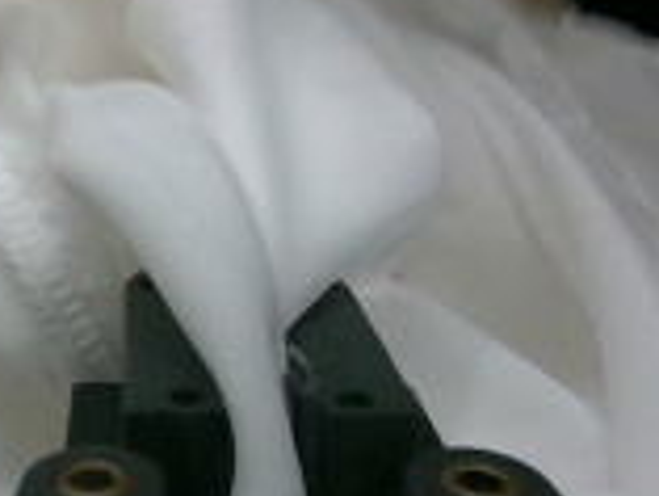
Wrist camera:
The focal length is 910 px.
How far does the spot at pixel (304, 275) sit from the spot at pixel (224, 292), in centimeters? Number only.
1.1
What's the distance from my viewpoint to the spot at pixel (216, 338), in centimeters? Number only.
8.3
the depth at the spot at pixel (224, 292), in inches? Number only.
3.3
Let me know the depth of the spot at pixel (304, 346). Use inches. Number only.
3.5
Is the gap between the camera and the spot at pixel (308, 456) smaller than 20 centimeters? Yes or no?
Yes.
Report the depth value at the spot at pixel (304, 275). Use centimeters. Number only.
9.4
